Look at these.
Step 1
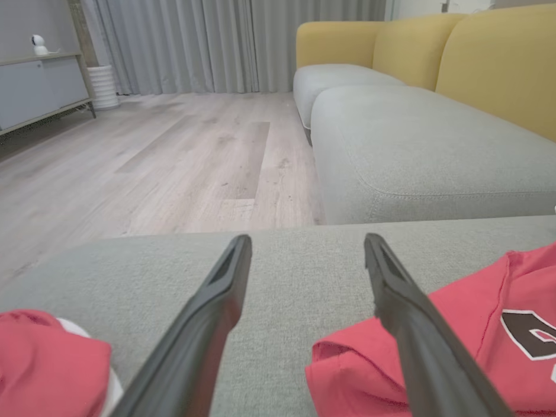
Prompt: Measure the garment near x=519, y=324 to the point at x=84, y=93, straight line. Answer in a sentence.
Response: The distance is about 2.95 metres.

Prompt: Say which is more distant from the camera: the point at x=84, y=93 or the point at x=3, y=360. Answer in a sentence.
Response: The point at x=84, y=93 sits farther back.

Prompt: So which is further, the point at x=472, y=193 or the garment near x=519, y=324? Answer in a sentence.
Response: It's the point at x=472, y=193.

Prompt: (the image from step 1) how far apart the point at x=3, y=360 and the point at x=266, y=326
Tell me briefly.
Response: Around 0.16 metres, point to point.

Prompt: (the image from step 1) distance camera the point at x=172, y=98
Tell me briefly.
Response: About 3.19 metres from the camera.

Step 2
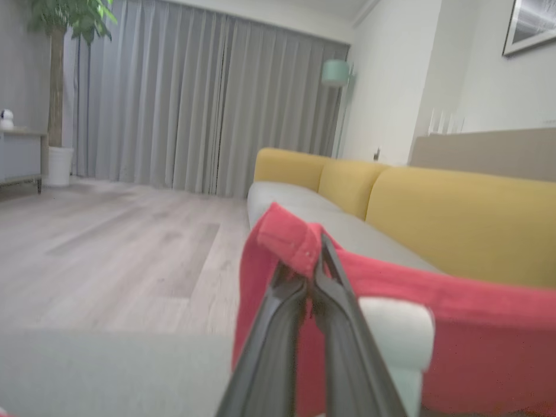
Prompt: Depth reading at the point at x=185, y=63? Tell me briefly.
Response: About 3.38 metres from the camera.

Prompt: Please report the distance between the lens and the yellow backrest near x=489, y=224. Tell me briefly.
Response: Looks like 0.78 metres.

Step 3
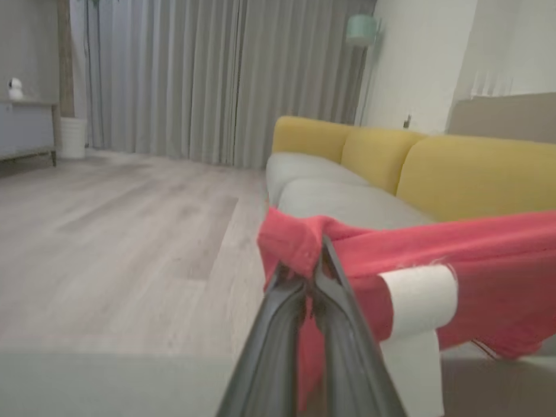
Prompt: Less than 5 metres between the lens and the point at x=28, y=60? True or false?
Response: True.

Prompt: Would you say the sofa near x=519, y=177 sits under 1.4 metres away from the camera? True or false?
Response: True.

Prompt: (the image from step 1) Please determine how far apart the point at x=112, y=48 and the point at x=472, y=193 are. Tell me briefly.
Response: Estimated: 3.87 metres.

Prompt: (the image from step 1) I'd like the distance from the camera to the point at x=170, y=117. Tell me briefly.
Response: Around 2.43 metres.

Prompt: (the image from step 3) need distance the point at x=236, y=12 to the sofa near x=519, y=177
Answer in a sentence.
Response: It's about 3.27 metres.

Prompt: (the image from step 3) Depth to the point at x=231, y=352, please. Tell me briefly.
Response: Roughly 0.78 metres.

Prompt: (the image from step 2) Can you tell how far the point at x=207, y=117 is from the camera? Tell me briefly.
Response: Roughly 3.51 metres from the viewpoint.

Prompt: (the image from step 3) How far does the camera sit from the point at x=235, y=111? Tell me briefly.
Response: Looks like 3.37 metres.

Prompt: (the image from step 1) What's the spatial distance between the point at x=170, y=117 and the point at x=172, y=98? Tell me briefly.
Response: Somewhere around 0.90 metres.

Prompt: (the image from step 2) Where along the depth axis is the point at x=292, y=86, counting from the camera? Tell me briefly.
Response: Estimated at 3.53 metres.

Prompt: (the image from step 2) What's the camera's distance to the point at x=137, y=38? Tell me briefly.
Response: Close to 3.31 metres.

